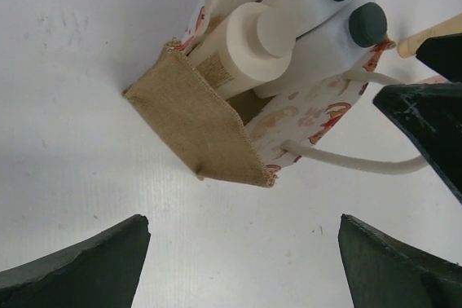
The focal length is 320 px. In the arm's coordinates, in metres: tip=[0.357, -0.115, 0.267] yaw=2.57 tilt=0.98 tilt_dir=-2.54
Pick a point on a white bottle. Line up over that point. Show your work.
White bottle: pixel (246, 53)
Spot straight below the gripper: (139, 195)
Offset right in the picture ≈ 0.060 m
Offset up in the picture ≈ 0.125 m
Picture right, in the arm's axes = (cos(yaw), sin(yaw)) = (cos(2.57), sin(2.57)) = (-0.841, 0.541)
Picture up, in the arm's axes = (-sin(yaw), cos(yaw)) = (-0.541, -0.841)
Move = offset right × picture right + offset up × picture up = 0.060 × (-0.841, 0.541) + 0.125 × (-0.541, -0.841) = (-0.118, -0.073) m
New position = tip + move = (0.357, -0.115) + (-0.118, -0.073) = (0.239, -0.188) m
Distance to move = √((-0.118)² + (-0.073)²) = 0.139 m
Lined up before moving (within 0.02 m)? 0.139 ≥ 0.02, so no
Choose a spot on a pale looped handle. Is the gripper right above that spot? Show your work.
Pale looped handle: pixel (412, 165)
Spot straight below the gripper: (139, 195)
Offset right in the picture ≈ 0.151 m
Offset up in the picture ≈ 0.029 m
Picture right, in the arm's axes = (cos(yaw), sin(yaw)) = (cos(2.57), sin(2.57)) = (-0.841, 0.541)
Picture up, in the arm's axes = (-sin(yaw), cos(yaw)) = (-0.541, -0.841)
Move = offset right × picture right + offset up × picture up = 0.151 × (-0.841, 0.541) + 0.029 × (-0.541, -0.841) = (-0.143, 0.057) m
New position = tip + move = (0.357, -0.115) + (-0.143, 0.057) = (0.214, -0.058) m
Distance to move = √((-0.143)² + 0.057²) = 0.154 m
Lined up (within 0.02 m)? 0.154 ≥ 0.02, so no
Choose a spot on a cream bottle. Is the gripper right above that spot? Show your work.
Cream bottle: pixel (311, 2)
Spot straight below the gripper: (139, 195)
Offset right in the picture ≈ 0.106 m
Offset up in the picture ≈ 0.167 m
Picture right, in the arm's axes = (cos(yaw), sin(yaw)) = (cos(2.57), sin(2.57)) = (-0.841, 0.541)
Picture up, in the arm's axes = (-sin(yaw), cos(yaw)) = (-0.541, -0.841)
Move = offset right × picture right + offset up × picture up = 0.106 × (-0.841, 0.541) + 0.167 × (-0.541, -0.841) = (-0.179, -0.083) m
New position = tip + move = (0.357, -0.115) + (-0.179, -0.083) = (0.178, -0.198) m
Distance to move = √((-0.179)² + (-0.083)²) = 0.197 m
Lined up (within 0.02 m)? 0.197 ≥ 0.02, so no
